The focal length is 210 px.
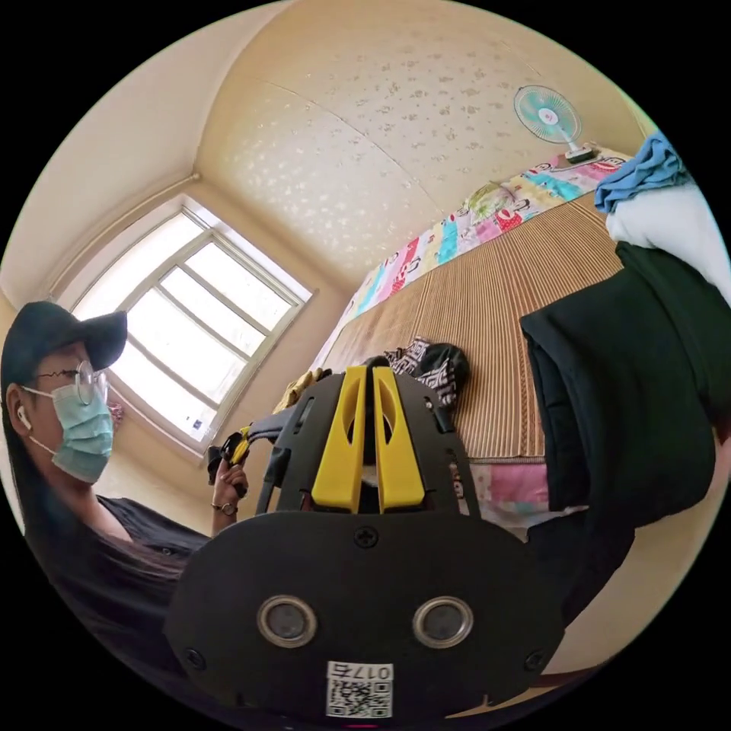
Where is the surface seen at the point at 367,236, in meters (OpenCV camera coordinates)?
(0.027, -1.324, 1.809)

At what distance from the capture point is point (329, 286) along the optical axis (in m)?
2.395

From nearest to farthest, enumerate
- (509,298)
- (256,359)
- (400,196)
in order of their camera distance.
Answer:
(509,298), (400,196), (256,359)

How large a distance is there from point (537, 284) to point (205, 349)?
240.3cm

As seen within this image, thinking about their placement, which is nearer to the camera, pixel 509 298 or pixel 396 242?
pixel 509 298

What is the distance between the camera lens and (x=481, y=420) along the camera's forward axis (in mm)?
385

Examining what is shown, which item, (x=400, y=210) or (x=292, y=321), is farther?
(x=292, y=321)

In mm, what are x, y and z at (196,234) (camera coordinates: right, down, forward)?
(-2003, -1657, 1735)

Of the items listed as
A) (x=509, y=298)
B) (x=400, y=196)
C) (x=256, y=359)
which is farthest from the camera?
(x=256, y=359)

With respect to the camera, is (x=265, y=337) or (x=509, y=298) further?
(x=265, y=337)

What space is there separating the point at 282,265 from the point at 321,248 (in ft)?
1.541

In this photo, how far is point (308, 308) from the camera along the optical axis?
2.213 meters

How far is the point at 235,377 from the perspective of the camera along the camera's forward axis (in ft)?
6.156

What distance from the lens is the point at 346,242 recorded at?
1937 millimetres

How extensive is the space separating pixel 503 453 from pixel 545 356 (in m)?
0.189

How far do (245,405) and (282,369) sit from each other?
483 millimetres

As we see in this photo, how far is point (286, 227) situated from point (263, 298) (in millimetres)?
865

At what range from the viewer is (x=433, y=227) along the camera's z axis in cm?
145.3

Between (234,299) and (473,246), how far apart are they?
2.234 metres

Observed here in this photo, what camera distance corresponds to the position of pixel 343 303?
2.444 m

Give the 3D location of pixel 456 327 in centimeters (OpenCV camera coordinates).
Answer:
(28.3, -14.6, 61.4)

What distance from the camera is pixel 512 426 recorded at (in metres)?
0.325

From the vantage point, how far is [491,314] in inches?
20.78
